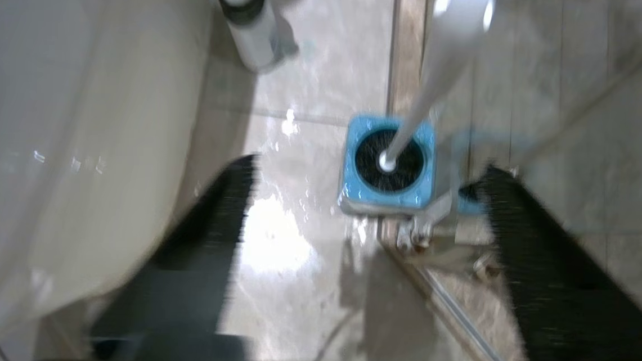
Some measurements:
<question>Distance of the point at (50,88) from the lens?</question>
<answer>~0.242 m</answer>
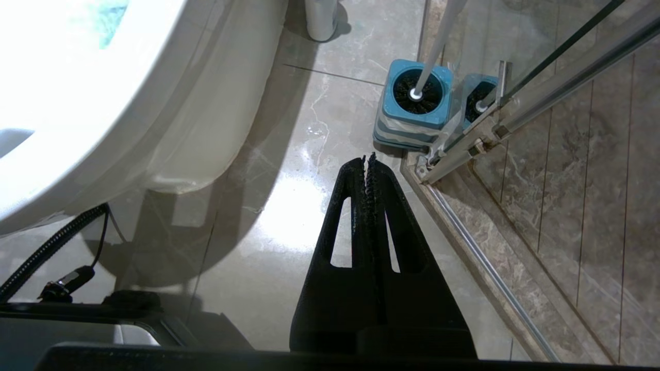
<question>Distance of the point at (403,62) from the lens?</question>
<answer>~0.530 m</answer>
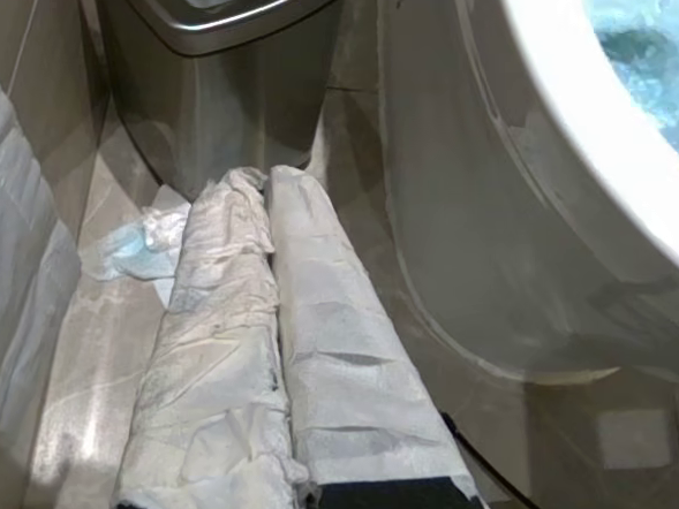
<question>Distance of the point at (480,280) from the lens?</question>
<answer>~0.644 m</answer>
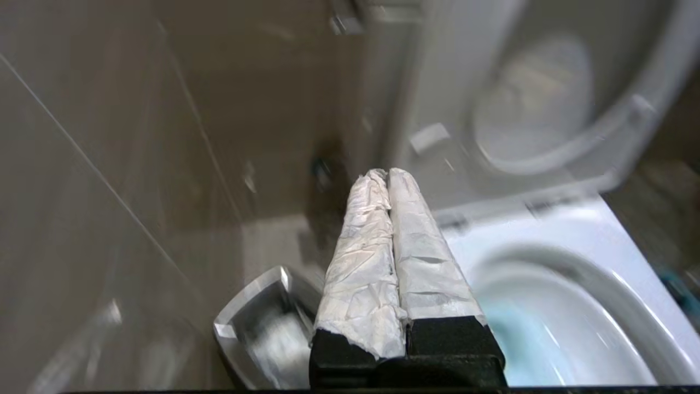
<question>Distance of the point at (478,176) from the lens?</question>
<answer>~0.485 m</answer>
